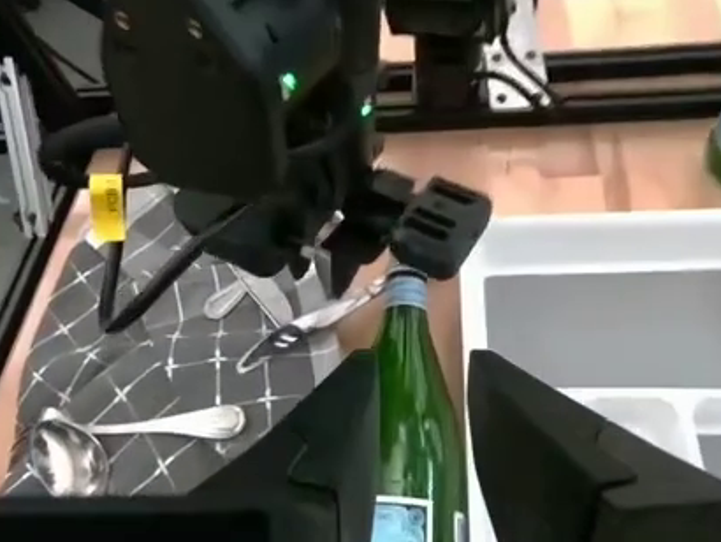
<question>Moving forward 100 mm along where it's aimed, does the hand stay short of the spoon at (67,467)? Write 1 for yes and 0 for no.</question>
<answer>1</answer>
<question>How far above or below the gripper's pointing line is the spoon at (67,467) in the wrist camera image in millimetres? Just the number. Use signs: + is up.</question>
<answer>-171</answer>
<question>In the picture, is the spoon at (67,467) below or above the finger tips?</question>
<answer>below</answer>
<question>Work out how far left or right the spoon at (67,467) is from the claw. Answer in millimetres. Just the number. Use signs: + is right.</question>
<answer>-193</answer>
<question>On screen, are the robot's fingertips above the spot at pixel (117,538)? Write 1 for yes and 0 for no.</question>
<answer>1</answer>
